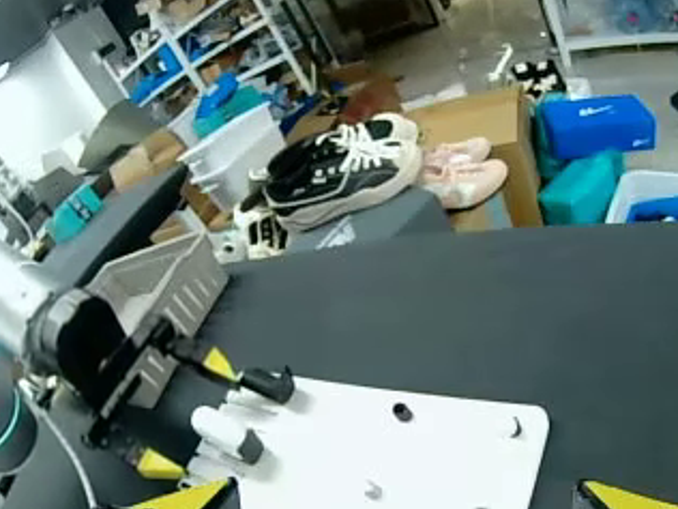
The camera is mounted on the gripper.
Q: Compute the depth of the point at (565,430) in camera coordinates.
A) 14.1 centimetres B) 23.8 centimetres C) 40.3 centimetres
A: B
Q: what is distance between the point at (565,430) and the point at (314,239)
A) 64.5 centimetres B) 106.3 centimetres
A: A
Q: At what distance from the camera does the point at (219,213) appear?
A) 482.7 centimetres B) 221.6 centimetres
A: B
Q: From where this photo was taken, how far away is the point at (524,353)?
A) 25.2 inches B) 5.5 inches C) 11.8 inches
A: C
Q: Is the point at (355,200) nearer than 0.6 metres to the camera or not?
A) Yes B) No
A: B
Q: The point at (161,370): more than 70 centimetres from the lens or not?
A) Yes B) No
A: B
